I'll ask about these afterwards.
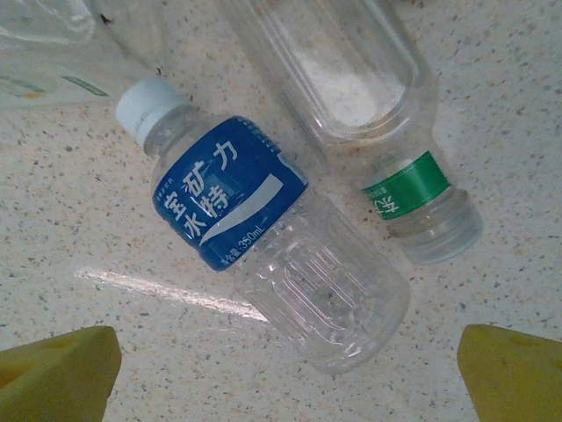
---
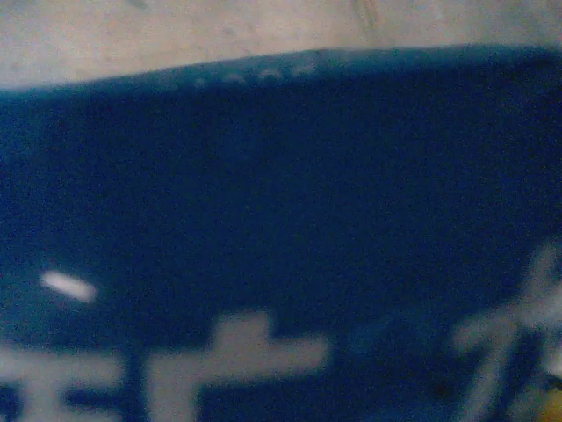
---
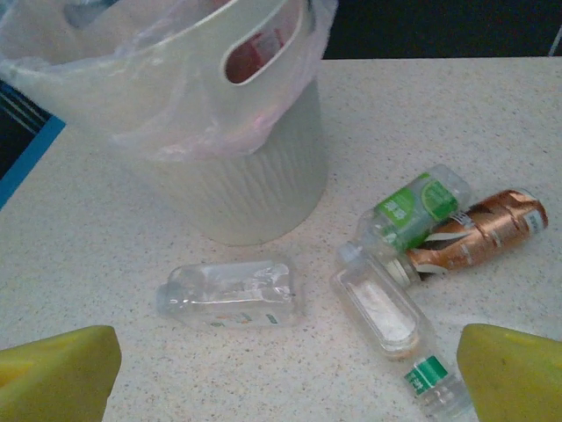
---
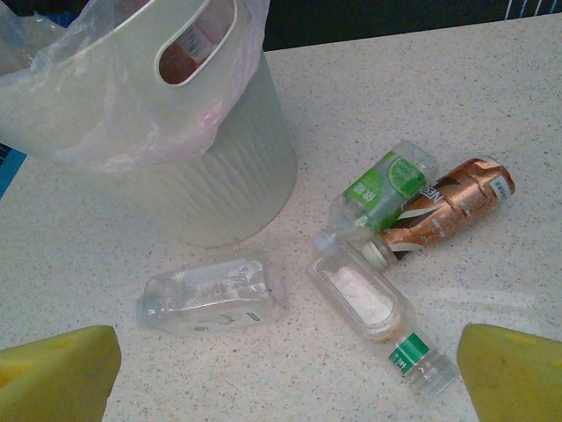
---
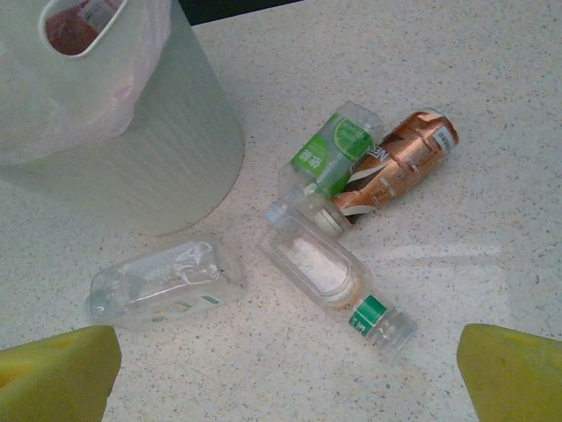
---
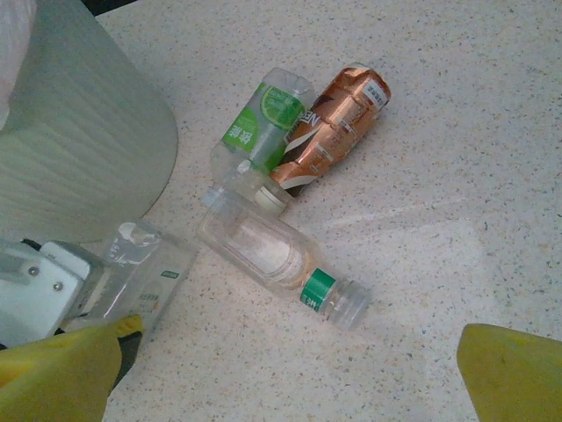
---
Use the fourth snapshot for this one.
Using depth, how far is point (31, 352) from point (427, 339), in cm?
Approximately 31.1 cm.
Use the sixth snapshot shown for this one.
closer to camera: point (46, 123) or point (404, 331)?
The nearer one is point (46, 123).
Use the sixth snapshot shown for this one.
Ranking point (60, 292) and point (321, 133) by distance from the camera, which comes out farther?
Point (321, 133) is deeper.
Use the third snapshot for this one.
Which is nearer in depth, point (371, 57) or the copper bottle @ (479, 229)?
Should be the copper bottle @ (479, 229).
